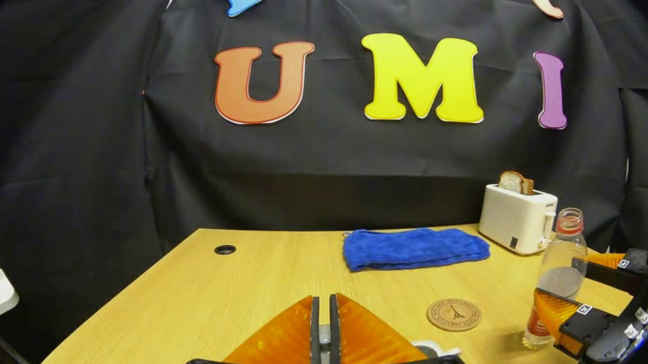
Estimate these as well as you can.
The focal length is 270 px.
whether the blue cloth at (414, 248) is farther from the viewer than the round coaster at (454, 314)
Yep
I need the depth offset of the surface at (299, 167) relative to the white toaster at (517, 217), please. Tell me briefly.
Around 203mm deeper.
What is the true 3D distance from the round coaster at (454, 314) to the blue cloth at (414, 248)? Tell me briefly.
~200mm
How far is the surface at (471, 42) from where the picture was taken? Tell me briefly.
Roughly 569mm from the viewpoint.
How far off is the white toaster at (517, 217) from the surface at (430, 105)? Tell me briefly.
Just about 395mm.
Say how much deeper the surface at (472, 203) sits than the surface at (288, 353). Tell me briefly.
That's about 572mm.
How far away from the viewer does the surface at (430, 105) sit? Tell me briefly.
Roughly 622mm from the viewpoint.
